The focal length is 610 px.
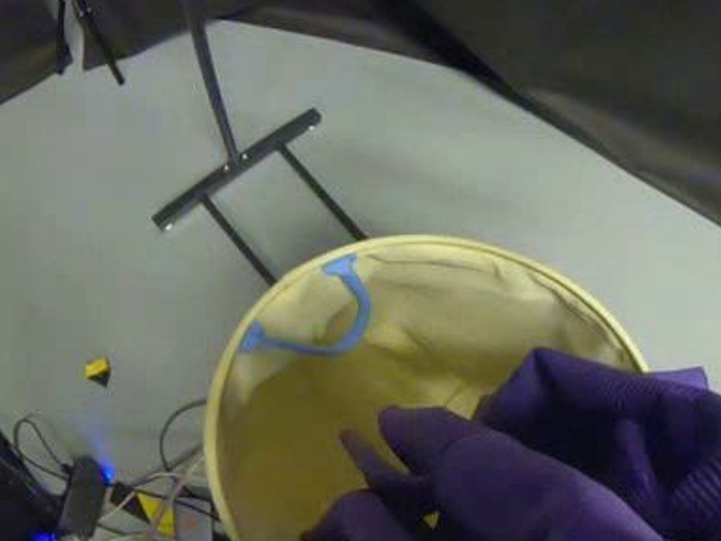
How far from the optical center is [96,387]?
33.50 inches

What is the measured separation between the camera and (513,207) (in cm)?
95.1

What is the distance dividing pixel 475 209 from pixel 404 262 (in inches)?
19.18

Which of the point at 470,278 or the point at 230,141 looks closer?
the point at 470,278

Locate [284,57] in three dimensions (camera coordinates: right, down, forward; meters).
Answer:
(-0.166, -0.443, 1.069)

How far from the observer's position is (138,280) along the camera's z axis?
915 mm

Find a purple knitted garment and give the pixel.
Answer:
[586,500]

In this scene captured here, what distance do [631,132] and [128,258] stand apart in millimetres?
835

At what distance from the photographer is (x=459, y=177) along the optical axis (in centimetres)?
97.0

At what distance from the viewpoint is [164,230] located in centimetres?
94.1

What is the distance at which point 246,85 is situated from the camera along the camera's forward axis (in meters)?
1.042

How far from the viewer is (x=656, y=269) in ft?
3.003

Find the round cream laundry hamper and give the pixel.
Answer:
[417,248]

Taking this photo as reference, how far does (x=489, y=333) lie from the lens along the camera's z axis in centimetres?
53.4

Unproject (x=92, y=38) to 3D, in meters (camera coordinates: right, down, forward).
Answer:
(-0.564, -0.492, 1.025)

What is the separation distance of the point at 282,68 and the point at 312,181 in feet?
0.942

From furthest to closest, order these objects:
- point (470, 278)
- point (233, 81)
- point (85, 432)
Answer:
1. point (233, 81)
2. point (85, 432)
3. point (470, 278)

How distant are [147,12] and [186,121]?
26.4 centimetres

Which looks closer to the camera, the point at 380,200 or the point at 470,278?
the point at 470,278
